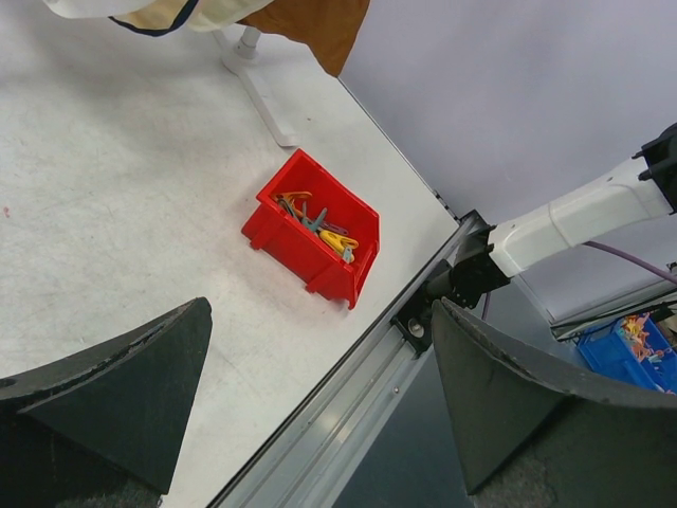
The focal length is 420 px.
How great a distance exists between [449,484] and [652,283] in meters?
0.549

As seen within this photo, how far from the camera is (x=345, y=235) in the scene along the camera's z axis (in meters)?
0.587

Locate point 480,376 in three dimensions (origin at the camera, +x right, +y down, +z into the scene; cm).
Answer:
(3.5, 2.8, 9.9)

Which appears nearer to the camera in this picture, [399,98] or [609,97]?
[609,97]

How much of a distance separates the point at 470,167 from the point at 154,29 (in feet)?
2.116

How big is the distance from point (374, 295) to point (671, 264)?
21.81 inches

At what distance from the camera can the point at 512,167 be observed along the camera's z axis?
0.806 metres

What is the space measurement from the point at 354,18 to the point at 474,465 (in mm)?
494

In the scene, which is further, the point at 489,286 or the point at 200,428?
the point at 489,286

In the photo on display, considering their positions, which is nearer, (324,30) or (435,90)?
(324,30)

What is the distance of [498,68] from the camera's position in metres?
0.746

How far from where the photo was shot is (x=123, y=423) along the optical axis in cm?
8.8

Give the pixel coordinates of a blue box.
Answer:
[634,343]

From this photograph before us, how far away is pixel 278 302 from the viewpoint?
1.650 feet

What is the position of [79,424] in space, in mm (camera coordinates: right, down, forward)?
(-46, 30, 73)

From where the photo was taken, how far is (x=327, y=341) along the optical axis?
51.7 centimetres

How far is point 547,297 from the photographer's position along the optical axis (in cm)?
87.1

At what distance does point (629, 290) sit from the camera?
77.6cm
